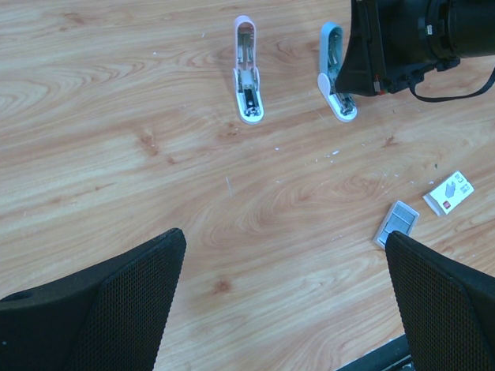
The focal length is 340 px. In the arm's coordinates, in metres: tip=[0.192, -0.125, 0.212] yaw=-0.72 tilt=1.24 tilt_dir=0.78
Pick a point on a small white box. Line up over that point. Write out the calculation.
Small white box: at (455, 189)
Where the gripper would land: (246, 283)
Error right in the image ≈ 0.237 m
Error up in the image ≈ 0.113 m
Image right, in the arm's axes = (cos(yaw), sin(yaw)) = (cos(-0.72), sin(-0.72)) = (0.752, -0.659)
Image up, in the arm's axes = (-sin(yaw), cos(yaw)) = (0.659, 0.752)
Move = error right · image right + error up · image up = 0.237 · (0.752, -0.659) + 0.113 · (0.659, 0.752) = (0.253, -0.071) m
New position = tip + move = (0.192, -0.125) + (0.253, -0.071) = (0.445, -0.196) m
Length of the move = √(0.253² + (-0.071)²) = 0.263 m
Lined up before the move (within 0.02 m)? 0.263 ≥ 0.02, so no
